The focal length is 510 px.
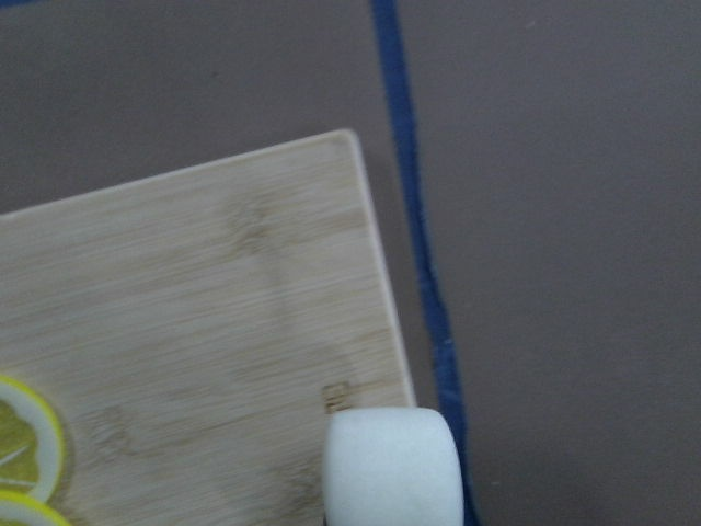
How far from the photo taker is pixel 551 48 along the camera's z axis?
19.8cm

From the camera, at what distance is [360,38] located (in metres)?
0.194

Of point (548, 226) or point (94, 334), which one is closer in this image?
point (94, 334)

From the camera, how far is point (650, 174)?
202mm

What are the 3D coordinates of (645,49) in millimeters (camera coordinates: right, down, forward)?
(117, -86, 201)

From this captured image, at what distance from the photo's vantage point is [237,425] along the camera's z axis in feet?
0.600

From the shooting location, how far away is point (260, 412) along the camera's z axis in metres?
0.183

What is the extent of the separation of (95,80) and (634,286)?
8.69 inches

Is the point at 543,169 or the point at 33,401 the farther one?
the point at 543,169

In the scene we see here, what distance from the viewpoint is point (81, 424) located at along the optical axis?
18.0 cm

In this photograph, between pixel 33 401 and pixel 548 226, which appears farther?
pixel 548 226

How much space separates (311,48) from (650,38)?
0.134 meters

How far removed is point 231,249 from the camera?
0.182m

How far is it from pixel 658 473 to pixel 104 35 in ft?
0.896

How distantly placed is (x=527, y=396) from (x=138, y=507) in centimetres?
15.1

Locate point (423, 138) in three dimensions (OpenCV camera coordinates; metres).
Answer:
(0.028, -0.049, 0.196)

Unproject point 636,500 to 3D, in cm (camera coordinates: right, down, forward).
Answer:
(11.4, 9.4, 20.3)

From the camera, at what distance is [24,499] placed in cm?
17.5

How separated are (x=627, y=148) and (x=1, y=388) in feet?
0.812

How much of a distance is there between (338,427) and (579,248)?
0.413 ft

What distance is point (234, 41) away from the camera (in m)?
0.190
